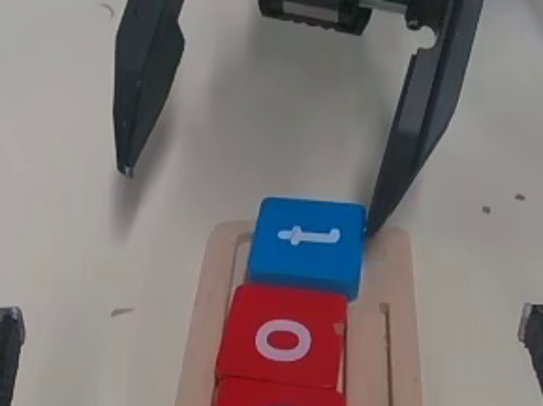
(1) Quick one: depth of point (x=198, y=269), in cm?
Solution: Roughly 22.2cm.
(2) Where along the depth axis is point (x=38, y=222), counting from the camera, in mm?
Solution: Depth: 239mm.
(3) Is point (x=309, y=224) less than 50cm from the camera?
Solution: yes
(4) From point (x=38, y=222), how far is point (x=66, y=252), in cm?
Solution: That's roughly 1.9cm.
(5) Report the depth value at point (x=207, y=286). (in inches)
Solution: 8.4in, roughly.
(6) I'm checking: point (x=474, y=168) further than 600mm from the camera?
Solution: no
